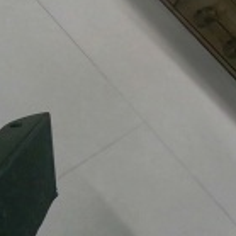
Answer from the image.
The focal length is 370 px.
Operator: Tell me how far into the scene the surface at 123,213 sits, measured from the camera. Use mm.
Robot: 150
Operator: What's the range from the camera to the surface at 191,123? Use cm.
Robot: 18.7
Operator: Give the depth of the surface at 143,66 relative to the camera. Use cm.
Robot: 19.8
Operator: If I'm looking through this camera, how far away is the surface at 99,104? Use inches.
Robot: 6.9
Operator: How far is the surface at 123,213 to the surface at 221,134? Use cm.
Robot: 7.2
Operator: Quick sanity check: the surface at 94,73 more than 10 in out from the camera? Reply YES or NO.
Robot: NO
